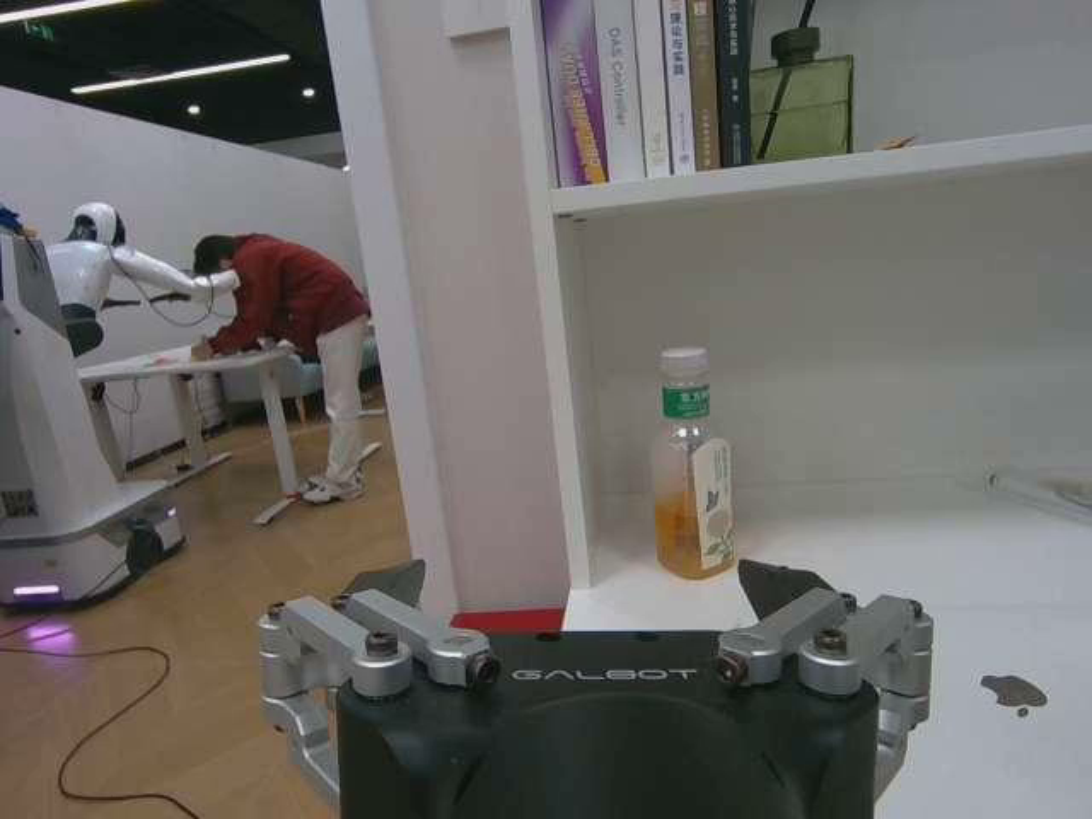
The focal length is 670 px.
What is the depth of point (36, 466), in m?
2.280
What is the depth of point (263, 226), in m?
5.541
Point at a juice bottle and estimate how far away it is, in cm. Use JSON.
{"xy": [691, 459], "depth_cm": 57.1}
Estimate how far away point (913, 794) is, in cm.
34.5
